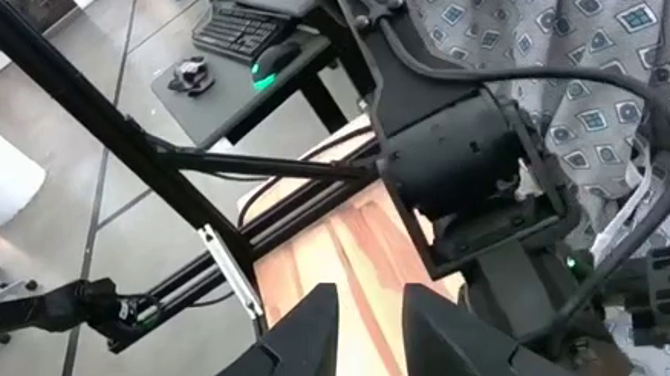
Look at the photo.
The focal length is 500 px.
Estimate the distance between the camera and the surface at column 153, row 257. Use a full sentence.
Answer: From the lens, the surface at column 153, row 257 is about 2.551 m away.
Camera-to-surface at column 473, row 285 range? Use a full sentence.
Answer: The estimated depth of the surface at column 473, row 285 from the camera is 0.266 m.
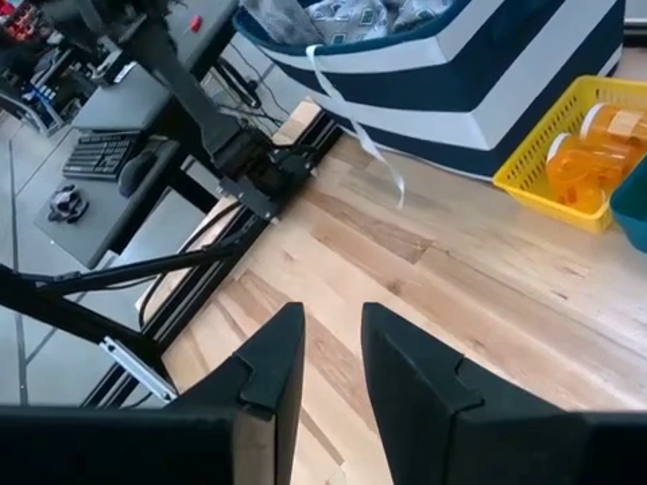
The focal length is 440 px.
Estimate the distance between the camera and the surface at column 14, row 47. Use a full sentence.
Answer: From the lens, the surface at column 14, row 47 is about 3.646 m away.
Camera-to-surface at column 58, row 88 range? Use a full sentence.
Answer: The estimated depth of the surface at column 58, row 88 from the camera is 3.252 m.
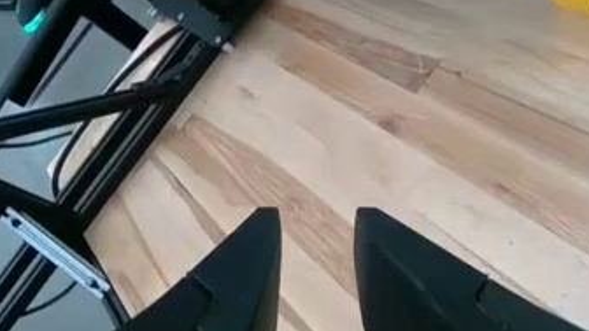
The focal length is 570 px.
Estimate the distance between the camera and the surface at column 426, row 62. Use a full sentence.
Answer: From the lens, the surface at column 426, row 62 is about 0.544 m away.
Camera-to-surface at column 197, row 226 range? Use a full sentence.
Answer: The estimated depth of the surface at column 197, row 226 from the camera is 0.624 m.
